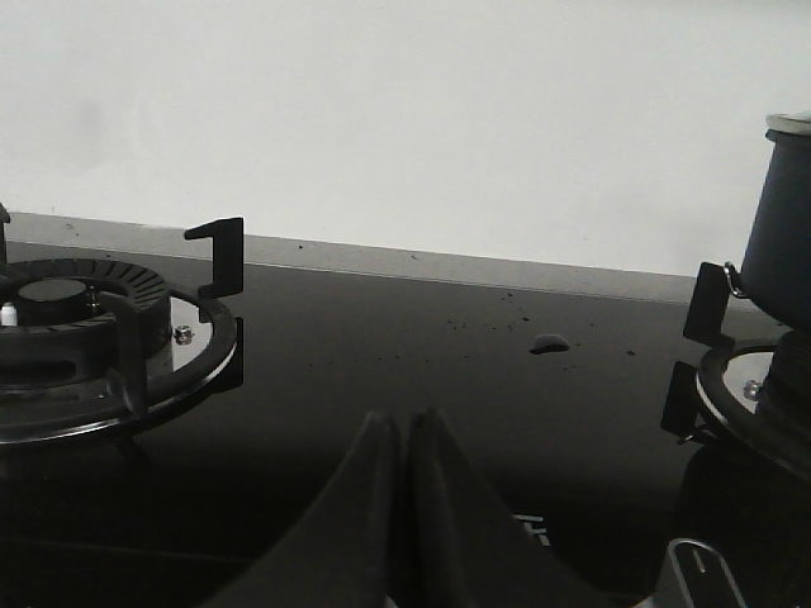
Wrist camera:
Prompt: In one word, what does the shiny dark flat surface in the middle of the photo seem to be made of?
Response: Glass

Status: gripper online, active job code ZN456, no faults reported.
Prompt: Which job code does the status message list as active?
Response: ZN456

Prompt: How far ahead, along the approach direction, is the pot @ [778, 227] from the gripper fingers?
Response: Approx. 180 mm

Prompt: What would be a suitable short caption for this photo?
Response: Gas stove seen from a gripper

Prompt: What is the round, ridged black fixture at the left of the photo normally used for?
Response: It produces a flame for heating and cooking food.

